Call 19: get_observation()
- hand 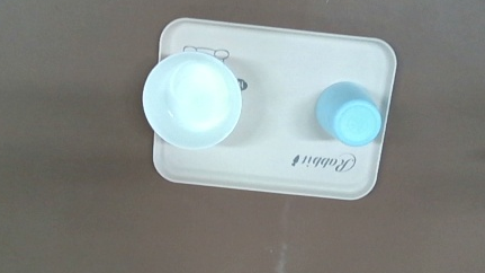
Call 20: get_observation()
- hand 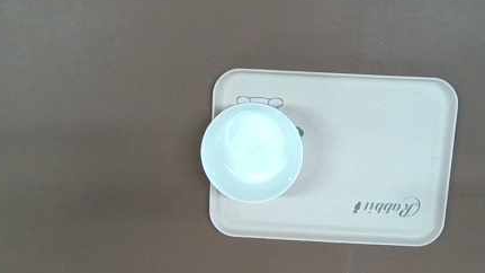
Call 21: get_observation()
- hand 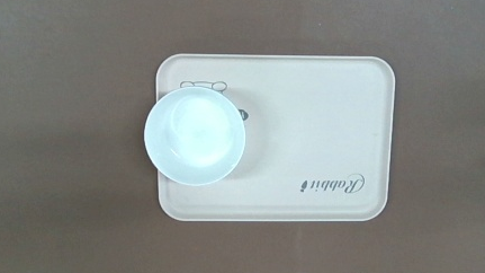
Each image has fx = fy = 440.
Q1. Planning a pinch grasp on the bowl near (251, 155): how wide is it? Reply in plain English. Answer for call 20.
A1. A grasp on the bowl near (251, 155) requires a jaw opening of about 120 mm.

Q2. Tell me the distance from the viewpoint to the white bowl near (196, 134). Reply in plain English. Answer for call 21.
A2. The distance between the lens and the white bowl near (196, 134) is 552 mm.

